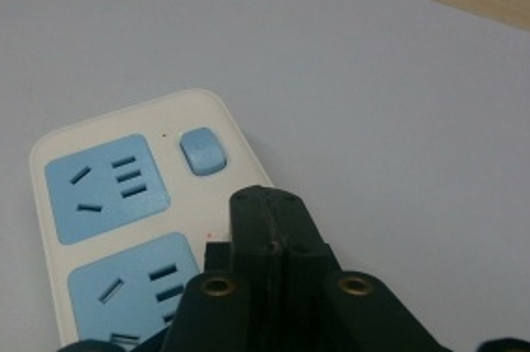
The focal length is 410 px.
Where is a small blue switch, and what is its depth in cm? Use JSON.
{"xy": [201, 145], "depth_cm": 13.2}
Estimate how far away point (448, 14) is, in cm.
21.5
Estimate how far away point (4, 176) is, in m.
0.167
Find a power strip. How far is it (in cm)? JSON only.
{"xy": [139, 171], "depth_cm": 13.0}
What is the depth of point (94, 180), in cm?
12.7
